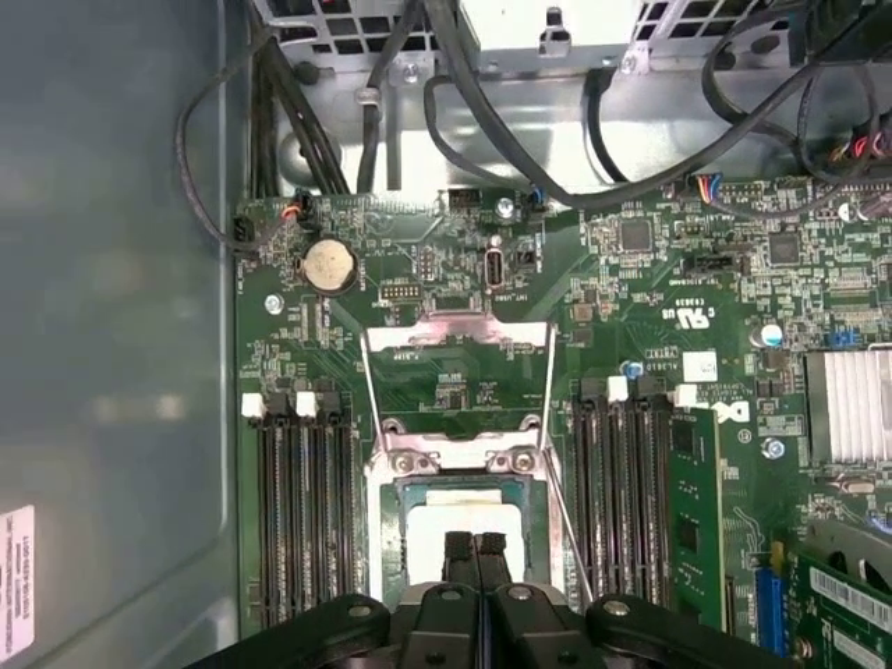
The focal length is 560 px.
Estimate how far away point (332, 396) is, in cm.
20.5
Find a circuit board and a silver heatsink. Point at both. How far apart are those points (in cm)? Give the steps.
Circuit board: pixel (643, 333), depth ≈ 21.7 cm
Silver heatsink: pixel (850, 382), depth ≈ 20.5 cm
Gap across the image ≈ 7.6 cm
Depth gap = 21.7 - 20.5 = 1.2 cm
Total distance = √(gap across the image² + depth gap²) = √(7.6² + 1.2²) = 7.7 cm
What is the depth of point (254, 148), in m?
0.240
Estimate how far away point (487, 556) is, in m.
0.143
